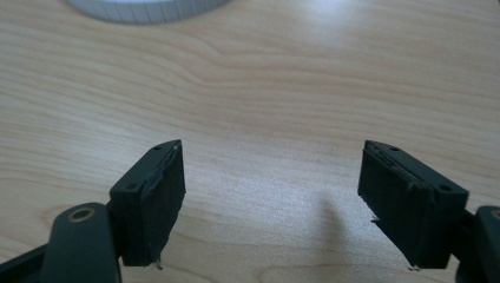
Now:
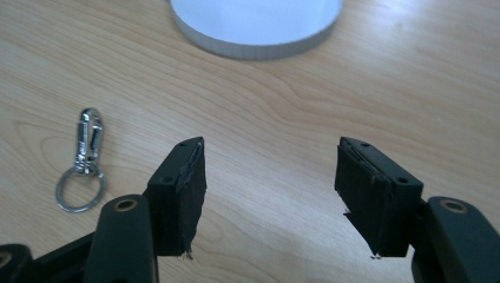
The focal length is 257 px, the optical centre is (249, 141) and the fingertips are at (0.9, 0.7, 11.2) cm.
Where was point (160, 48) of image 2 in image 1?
[43, 26]
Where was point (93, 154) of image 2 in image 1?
out of view
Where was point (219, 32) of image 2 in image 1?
out of view
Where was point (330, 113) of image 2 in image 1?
[261, 66]
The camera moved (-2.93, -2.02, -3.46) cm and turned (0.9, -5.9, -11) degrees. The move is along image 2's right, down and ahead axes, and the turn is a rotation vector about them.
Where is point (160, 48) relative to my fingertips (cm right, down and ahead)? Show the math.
Same point in image 1: (43, 26)
Lens distortion: small
With the camera's turn undone = (43, 26) rotated by (-0.9, 5.9, 11) degrees = (107, 6)
Disparity in x = 107 - 160 = -53 px
Pixels from centre = 107 - 249 = -142 px
Depth = (focal length × move right - pixels from centre × move ahead) / disparity = (257 × (-2.93) - (-142) × (-3.46)) / (-53) = (-753.01 - 491.32) / (-53) = -1244.33 / (-53) = 23.5 cm
Right of the camera = (x - centre x) × depth / focal length = (160 - 249) × 23.5 / 257 = -8.1 cm
Down from the camera = (y - centre y) × depth / focal length = (48 - 141) × 23.5 / 257 = -8.5 cm
From the fingertips = (right, down, depth) - fingertips = (-8.1, -8.5, 23.5) - (0.9, 0.7, 11.2) = (-9.0, -9.2, 12.3) cm
Between the fingers? no
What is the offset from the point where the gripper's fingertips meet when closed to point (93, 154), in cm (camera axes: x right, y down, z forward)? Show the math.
Same point in image 1: out of view, so can't triangulate
Depth ≈ 16.5 cm
Right of the camera = (x - centre x) × depth / focal length = (93 - 249) × 16.5 / 257 = -10.0 cm
Down from the camera = (y - centre y) × depth / focal length = (154 - 141) × 16.5 / 257 = 0.8 cm
From the fingertips = (right, down, depth) - fingertips = (-10.0, 0.8, 16.5) - (0.9, 0.7, 11.2) = (-10.9, 0.1, 5.3) cm
Between the fingers? no
